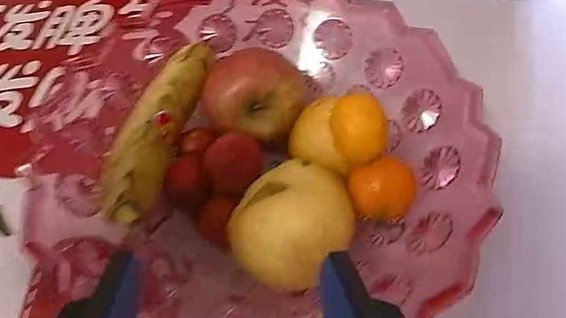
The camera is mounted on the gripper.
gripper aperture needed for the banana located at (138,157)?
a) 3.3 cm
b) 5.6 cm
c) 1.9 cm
a
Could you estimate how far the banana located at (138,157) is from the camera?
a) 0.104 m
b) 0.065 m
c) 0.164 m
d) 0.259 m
d
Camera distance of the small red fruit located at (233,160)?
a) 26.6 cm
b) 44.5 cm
a
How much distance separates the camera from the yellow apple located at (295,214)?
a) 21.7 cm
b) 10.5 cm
a
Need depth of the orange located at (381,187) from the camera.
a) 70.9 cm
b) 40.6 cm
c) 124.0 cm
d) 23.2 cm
d
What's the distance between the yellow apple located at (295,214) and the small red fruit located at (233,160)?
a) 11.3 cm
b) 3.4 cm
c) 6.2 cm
c
